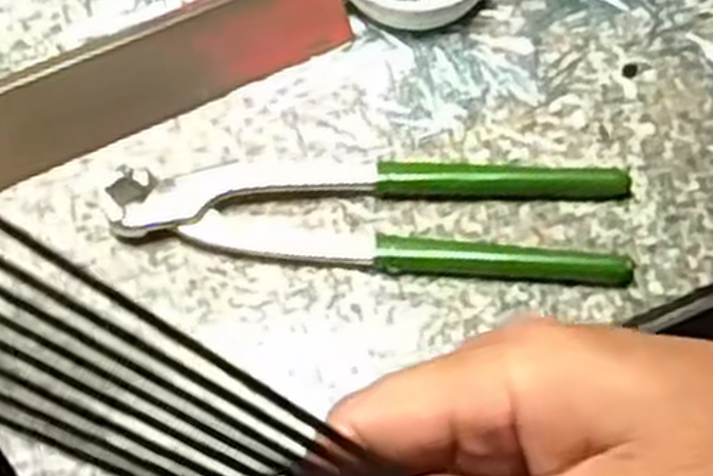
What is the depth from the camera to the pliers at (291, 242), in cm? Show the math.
Edges: (117, 235), (621, 255)
Physical size across the line of sight ≈ 19.5 cm
Size in pixels = sqrt((621 - 117)^2 + (255 - 235)^2) = 504 px
Focal length ≈ 1140 px
Depth = focal length * physical size / size in pixels = 1140 * 19.5 / 504 = 44.1 cm
